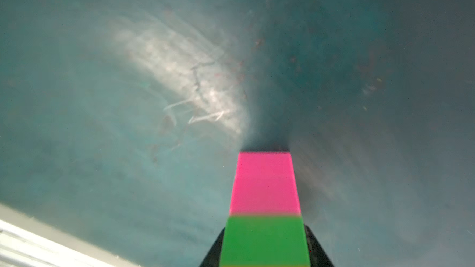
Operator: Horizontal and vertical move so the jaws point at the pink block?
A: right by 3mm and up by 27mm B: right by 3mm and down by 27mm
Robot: A
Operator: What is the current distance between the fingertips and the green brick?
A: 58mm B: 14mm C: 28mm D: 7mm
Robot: C
